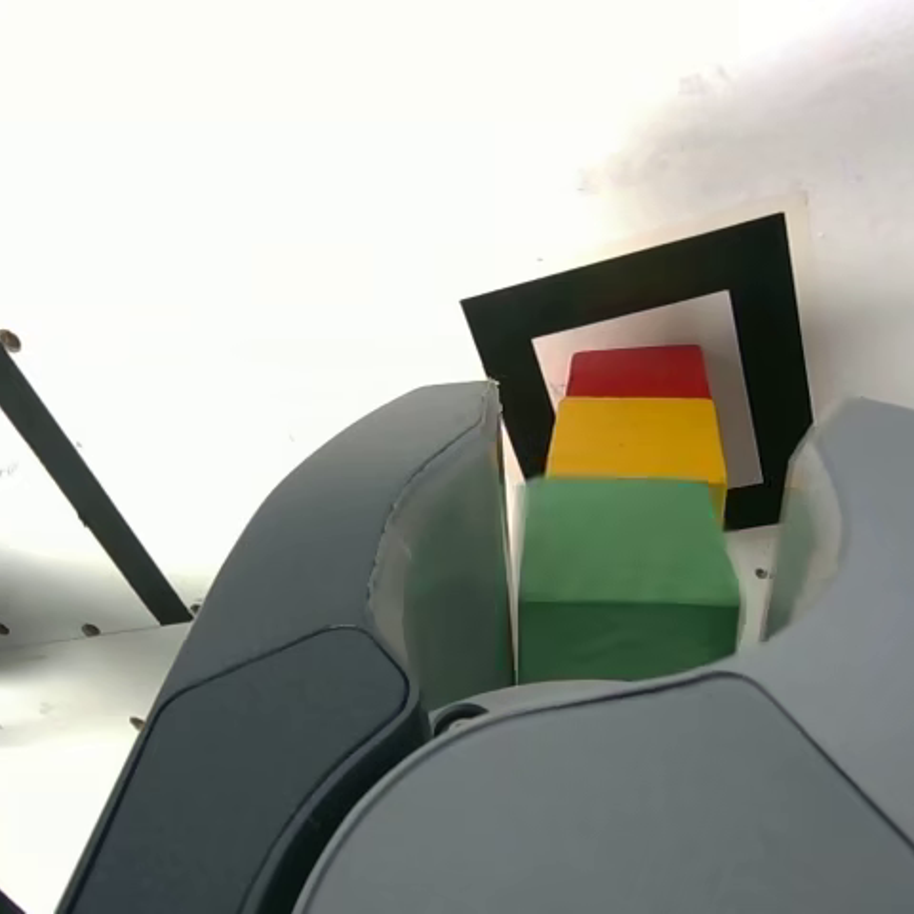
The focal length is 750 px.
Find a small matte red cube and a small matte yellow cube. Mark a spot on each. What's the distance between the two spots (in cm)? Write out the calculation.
Small matte red cube: at (654, 370), depth ≈ 21.8 cm
Small matte yellow cube: at (606, 437), depth ≈ 18.9 cm
Difference across the image ≈ 2.8 cm
Depth difference = 21.8 - 18.9 = 2.9 cm
Total distance = √(difference across the image² + depth difference²) = √(2.8² + 2.9²) = 4.0 cm
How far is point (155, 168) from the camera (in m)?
0.23
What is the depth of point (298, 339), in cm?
25.1
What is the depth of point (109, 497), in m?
0.30
